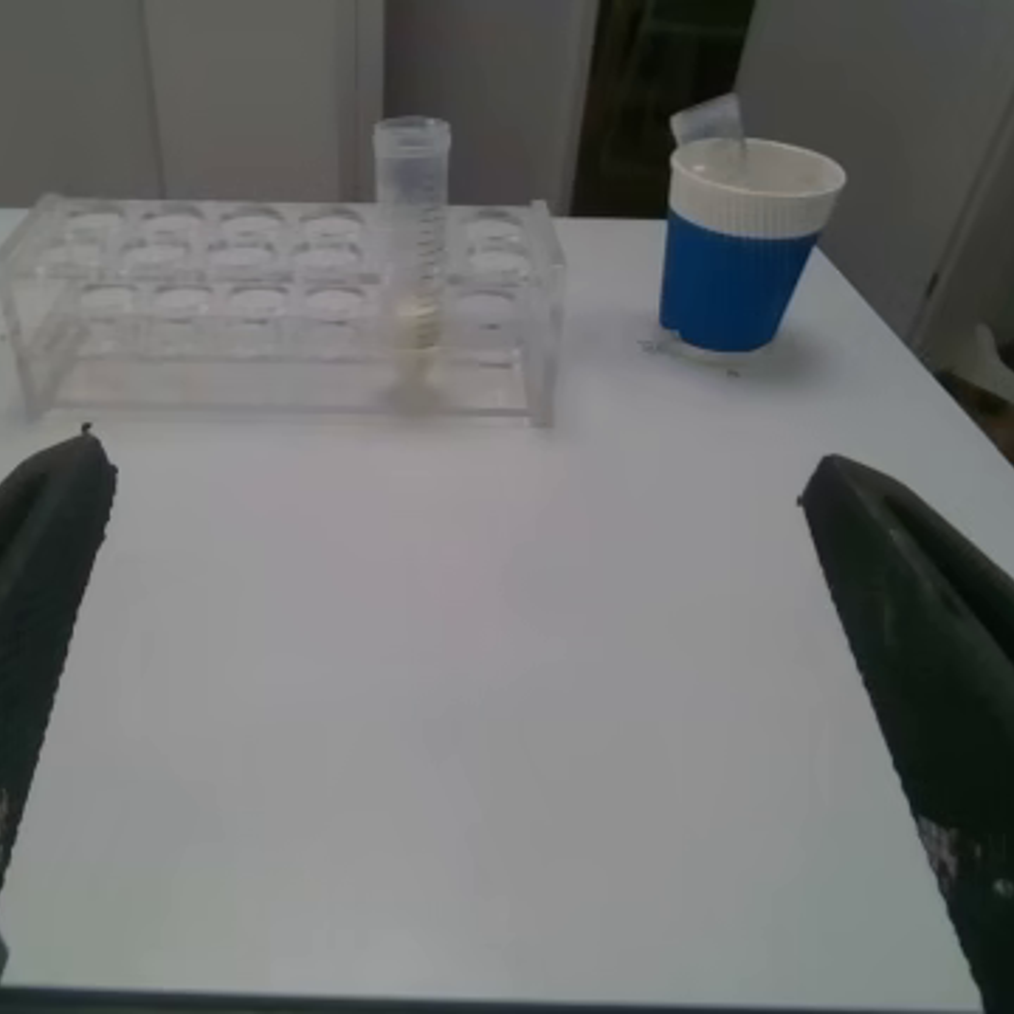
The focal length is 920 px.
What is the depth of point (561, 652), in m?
0.310
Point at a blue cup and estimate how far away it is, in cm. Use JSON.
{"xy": [756, 192], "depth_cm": 39.6}
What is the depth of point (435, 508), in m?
0.368
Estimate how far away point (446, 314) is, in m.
0.398
